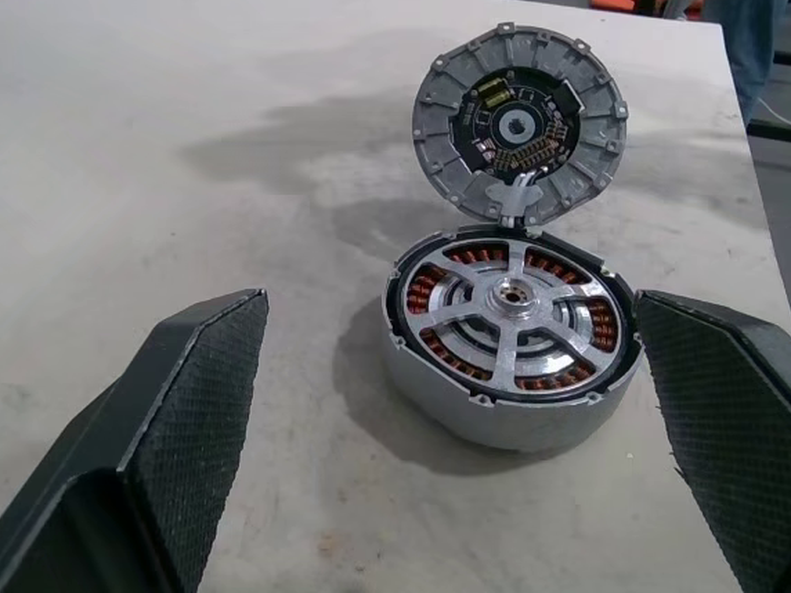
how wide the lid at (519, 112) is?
Around 78 mm
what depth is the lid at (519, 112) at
Around 207 mm
